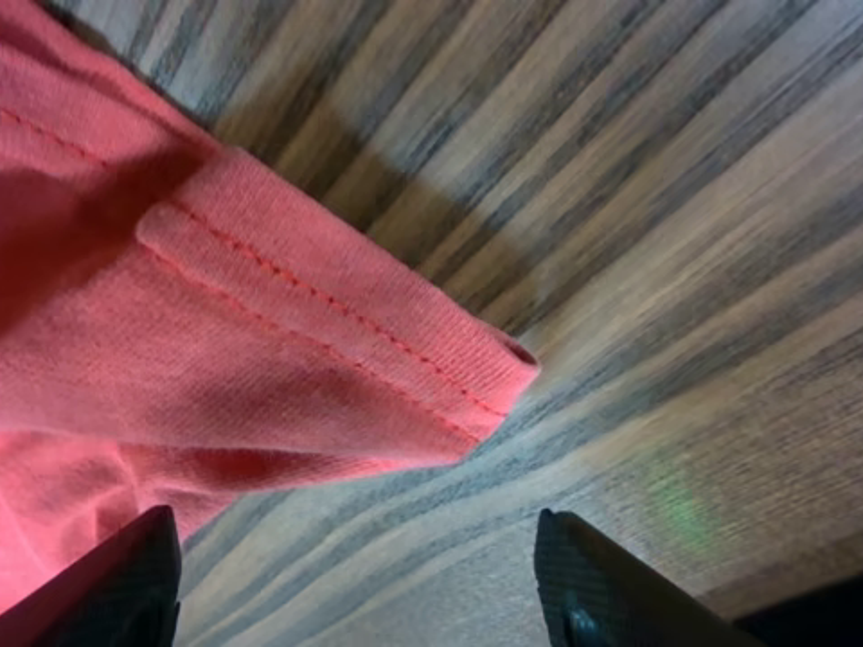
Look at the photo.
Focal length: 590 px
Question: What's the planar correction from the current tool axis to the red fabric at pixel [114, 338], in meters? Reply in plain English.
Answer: The offset is 0.028 meters to the left and 0.042 meters up.

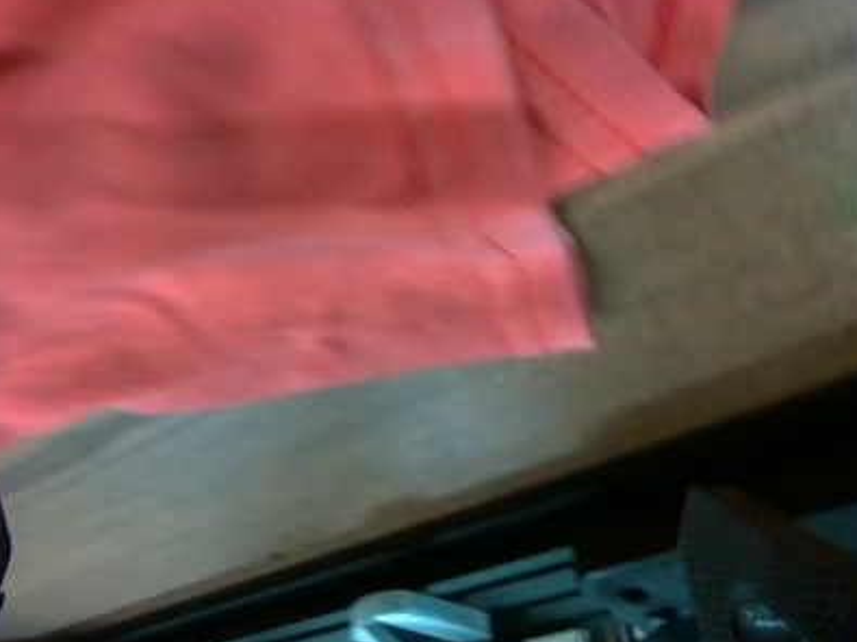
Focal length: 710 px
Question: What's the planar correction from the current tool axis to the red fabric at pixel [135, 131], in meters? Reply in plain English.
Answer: The offset is 0.035 meters to the left and 0.043 meters up.

